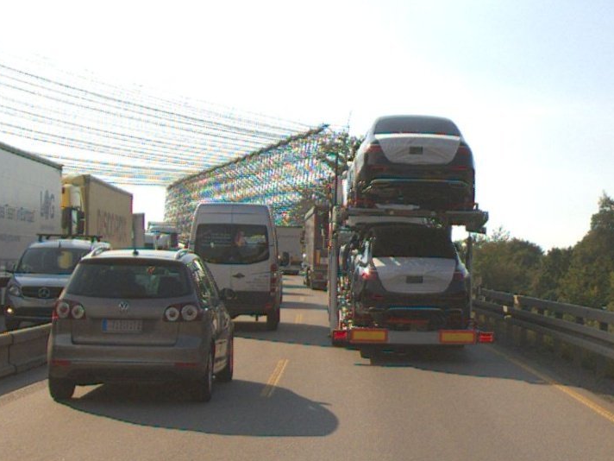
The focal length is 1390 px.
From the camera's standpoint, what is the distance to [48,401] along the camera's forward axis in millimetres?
15032

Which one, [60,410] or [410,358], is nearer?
[60,410]

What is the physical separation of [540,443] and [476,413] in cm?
208

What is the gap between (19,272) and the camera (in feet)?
96.6

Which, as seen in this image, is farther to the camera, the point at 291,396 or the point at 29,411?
the point at 291,396

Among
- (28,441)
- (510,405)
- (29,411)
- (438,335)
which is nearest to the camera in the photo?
(28,441)

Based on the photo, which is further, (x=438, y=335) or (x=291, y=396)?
(x=438, y=335)

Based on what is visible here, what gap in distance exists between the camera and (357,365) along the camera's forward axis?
68.0ft

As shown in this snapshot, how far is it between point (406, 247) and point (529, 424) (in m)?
9.02

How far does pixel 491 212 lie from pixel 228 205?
8.68 metres

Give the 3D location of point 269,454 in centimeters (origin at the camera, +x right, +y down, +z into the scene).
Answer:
(-29, 170, 1108)

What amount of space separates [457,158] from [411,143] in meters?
0.72

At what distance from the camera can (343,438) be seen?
12.1 metres

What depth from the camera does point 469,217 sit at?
24267mm

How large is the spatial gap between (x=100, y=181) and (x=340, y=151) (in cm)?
2569

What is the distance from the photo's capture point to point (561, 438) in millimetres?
12315

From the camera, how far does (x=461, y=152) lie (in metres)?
21.2

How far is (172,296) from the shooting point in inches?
581

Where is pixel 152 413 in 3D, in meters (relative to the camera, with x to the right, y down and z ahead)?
(-1.53, 1.72, 13.94)

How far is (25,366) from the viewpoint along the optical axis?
18.5 metres

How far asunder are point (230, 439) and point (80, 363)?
9.65 feet

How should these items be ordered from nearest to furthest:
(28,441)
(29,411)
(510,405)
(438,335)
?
1. (28,441)
2. (29,411)
3. (510,405)
4. (438,335)

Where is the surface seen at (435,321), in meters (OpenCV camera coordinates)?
(2.08, 1.40, 22.47)
